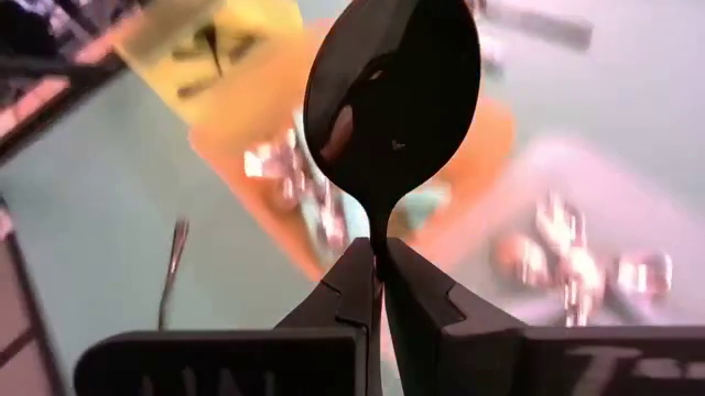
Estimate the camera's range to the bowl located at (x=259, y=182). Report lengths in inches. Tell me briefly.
The bowl located at (x=259, y=182) lies at roughly 15.1 in from the camera.

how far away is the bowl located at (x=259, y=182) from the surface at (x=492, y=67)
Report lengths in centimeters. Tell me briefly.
distance from the surface at (x=492, y=67) to the bowl located at (x=259, y=182) is roughly 27.1 cm

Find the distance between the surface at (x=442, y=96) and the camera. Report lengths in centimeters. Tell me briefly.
Seen from the camera, the surface at (x=442, y=96) lies at a depth of 9.2 cm.

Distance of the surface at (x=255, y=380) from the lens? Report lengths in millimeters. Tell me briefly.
Seen from the camera, the surface at (x=255, y=380) lies at a depth of 35 mm.

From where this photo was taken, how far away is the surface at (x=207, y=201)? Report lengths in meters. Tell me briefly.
The surface at (x=207, y=201) lies at roughly 0.393 m from the camera.

